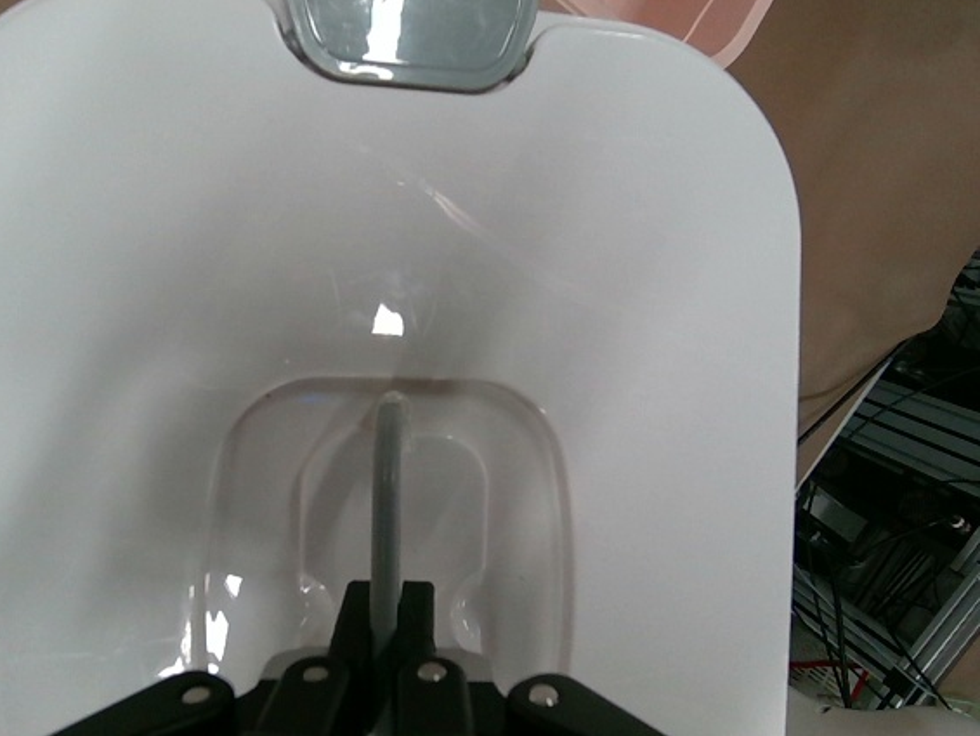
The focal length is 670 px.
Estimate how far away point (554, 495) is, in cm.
19.1
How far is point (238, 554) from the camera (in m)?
0.183
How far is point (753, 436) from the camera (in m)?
0.192
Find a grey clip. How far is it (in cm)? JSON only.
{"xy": [410, 23], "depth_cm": 16.2}
